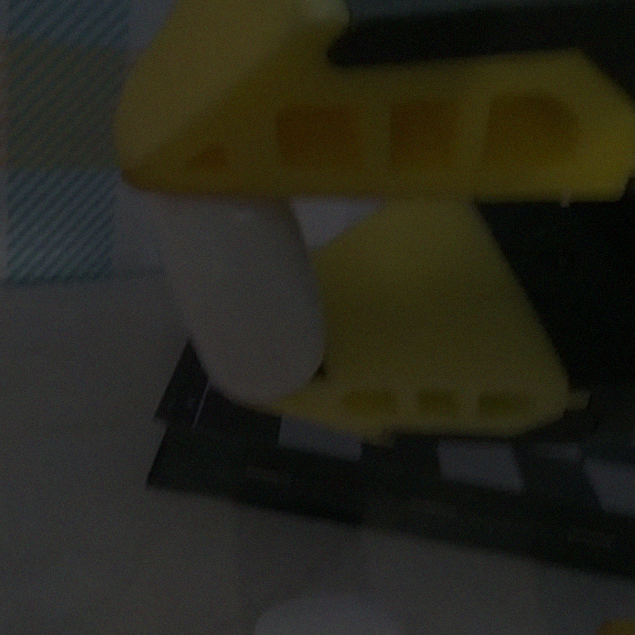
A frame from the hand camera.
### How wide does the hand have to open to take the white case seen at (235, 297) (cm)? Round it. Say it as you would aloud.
two centimetres

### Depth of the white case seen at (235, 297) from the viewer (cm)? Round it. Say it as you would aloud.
ten centimetres

